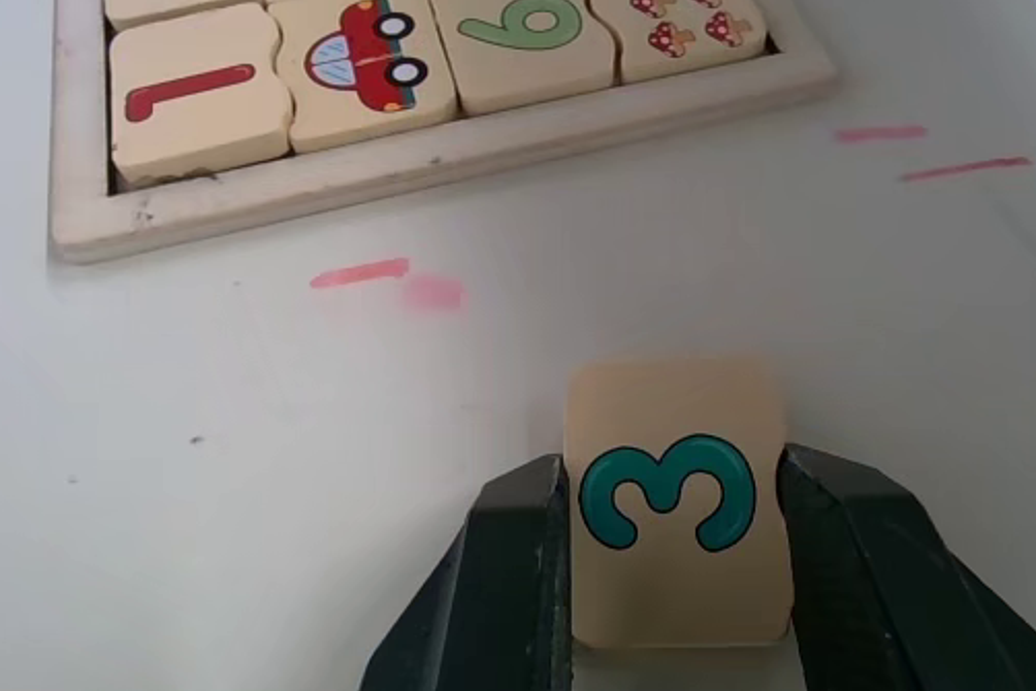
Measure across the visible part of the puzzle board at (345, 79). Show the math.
True size ≈ 13.4 cm
Edge pixels: (54, 79), (832, 79)
Size in pixels = 832 - 54 = 778 px
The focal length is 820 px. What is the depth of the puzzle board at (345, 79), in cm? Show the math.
Distance = focal length * true size / size in pixels = 820 * 13.4 / 778 = 14.1 cm
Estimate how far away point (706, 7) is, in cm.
14.7
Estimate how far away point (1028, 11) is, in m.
0.156
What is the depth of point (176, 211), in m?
0.124
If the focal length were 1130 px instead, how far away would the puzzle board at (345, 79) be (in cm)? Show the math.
Distance = focal length * true size / size in pixels = 1130 * 13.4 / 778 = 19.5 cm
